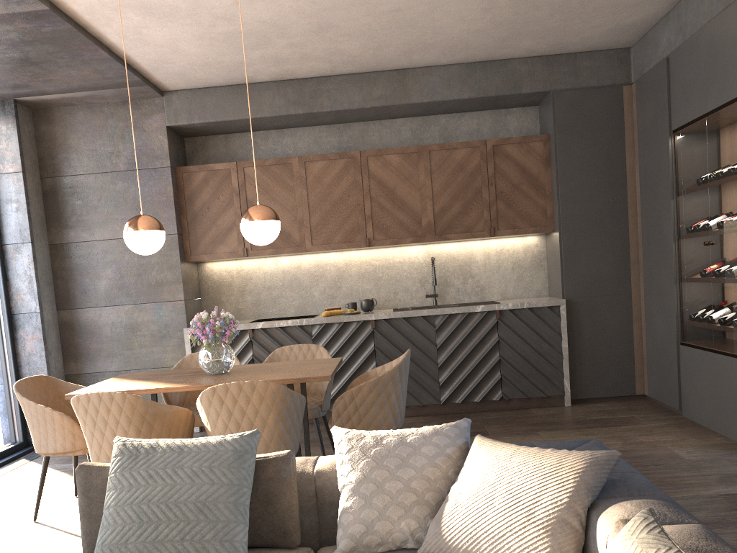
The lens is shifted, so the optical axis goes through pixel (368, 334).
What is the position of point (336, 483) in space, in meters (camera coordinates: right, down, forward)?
(-0.12, 0.54, 2.31)

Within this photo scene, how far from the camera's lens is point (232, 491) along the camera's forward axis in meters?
2.07

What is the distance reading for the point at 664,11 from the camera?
4709mm

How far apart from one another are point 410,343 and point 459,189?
146 centimetres

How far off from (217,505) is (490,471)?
0.87 meters

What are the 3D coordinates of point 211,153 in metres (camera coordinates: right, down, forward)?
(-1.52, -1.75, 6.14)

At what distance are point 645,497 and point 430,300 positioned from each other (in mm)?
4479

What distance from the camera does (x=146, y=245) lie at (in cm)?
371

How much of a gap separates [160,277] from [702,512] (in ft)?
15.2

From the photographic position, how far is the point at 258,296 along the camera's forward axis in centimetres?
625

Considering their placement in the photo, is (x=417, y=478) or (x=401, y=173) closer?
(x=417, y=478)

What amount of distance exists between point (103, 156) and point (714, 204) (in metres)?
4.97

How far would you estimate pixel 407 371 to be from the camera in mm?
3661

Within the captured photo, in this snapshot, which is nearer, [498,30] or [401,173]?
[498,30]

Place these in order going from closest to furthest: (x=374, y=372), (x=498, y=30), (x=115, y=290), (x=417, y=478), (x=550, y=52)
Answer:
(x=417, y=478) < (x=374, y=372) < (x=498, y=30) < (x=550, y=52) < (x=115, y=290)

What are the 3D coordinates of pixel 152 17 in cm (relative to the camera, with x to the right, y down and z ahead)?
(-140, -205, 411)

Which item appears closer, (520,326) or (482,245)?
(520,326)

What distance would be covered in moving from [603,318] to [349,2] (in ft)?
11.0

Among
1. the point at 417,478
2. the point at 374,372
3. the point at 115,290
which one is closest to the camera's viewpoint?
the point at 417,478

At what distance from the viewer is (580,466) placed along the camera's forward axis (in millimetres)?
1871

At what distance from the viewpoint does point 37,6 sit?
12.3ft

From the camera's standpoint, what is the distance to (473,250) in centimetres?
613

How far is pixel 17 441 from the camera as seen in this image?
5546 millimetres
